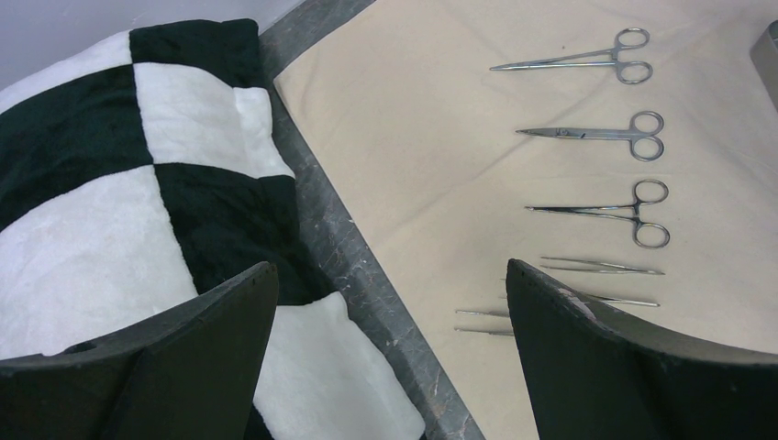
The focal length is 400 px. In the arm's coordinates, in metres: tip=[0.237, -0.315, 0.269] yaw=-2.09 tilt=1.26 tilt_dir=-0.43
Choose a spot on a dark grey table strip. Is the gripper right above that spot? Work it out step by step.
Dark grey table strip: at (344, 257)
Spot straight below the gripper: (468, 331)
Error right in the image ≈ -0.130 m
Error up in the image ≈ 0.085 m
Image right, in the arm's axes = (cos(yaw), sin(yaw)) = (cos(-2.09), sin(-2.09)) = (-0.496, -0.868)
Image up, in the arm's axes = (-sin(yaw), cos(yaw)) = (0.868, -0.496)
Move = error right × image right + error up × image up = -0.130 × (-0.496, -0.868) + 0.085 × (0.868, -0.496) = (0.138, 0.071) m
New position = tip + move = (0.237, -0.315) + (0.138, 0.071) = (0.375, -0.244) m
Distance to move = √(0.138² + 0.071²) = 0.155 m
Lined up (within 0.02 m)? 0.155 ≥ 0.02, so no
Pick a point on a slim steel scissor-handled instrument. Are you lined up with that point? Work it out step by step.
Slim steel scissor-handled instrument: at (541, 63)
Spot straight below the gripper: (468, 331)
Error right in the image ≈ 0.103 m
Error up in the image ≈ 0.283 m
Image right, in the arm's axes = (cos(yaw), sin(yaw)) = (cos(-2.09), sin(-2.09)) = (-0.496, -0.868)
Image up, in the arm's axes = (-sin(yaw), cos(yaw)) = (0.868, -0.496)
Move = error right × image right + error up × image up = 0.103 × (-0.496, -0.868) + 0.283 × (0.868, -0.496) = (0.195, -0.230) m
New position = tip + move = (0.237, -0.315) + (0.195, -0.230) = (0.432, -0.545) m
Distance to move = √(0.195² + (-0.230)²) = 0.302 m
Lined up (within 0.02 m)? 0.302 ≥ 0.02, so no
